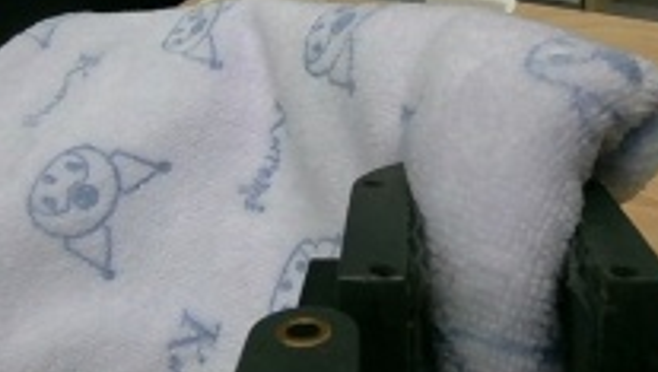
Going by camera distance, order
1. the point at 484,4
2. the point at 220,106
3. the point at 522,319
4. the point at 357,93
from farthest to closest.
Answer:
the point at 484,4 → the point at 220,106 → the point at 357,93 → the point at 522,319

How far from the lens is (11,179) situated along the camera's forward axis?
0.149 m

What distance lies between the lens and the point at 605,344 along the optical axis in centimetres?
7.3

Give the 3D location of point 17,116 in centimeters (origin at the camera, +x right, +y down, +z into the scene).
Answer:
(-7.3, -1.7, 17.4)

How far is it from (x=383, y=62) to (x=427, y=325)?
2.16 inches

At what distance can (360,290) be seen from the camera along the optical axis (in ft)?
0.247

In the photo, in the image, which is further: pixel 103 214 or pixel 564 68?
pixel 103 214

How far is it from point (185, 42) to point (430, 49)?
2.95 inches

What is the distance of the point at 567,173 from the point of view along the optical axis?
8.6 cm

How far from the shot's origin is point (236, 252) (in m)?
0.127

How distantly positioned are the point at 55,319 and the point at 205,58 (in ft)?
0.215

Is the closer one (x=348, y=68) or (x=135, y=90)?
(x=348, y=68)

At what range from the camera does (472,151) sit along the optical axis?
0.294 ft

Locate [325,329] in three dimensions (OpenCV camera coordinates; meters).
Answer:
(0.000, 0.015, 0.071)

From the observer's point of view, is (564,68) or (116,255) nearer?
(564,68)

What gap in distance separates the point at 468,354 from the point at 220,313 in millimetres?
51

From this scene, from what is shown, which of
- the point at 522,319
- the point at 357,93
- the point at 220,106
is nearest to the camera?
the point at 522,319

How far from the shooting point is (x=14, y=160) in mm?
156

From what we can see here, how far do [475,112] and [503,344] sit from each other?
31 millimetres

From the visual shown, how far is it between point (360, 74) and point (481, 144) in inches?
1.76

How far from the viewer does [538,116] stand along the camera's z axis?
87 mm

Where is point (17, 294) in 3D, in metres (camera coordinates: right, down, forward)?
(-0.056, 0.020, 0.132)

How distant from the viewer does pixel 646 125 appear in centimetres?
9.4
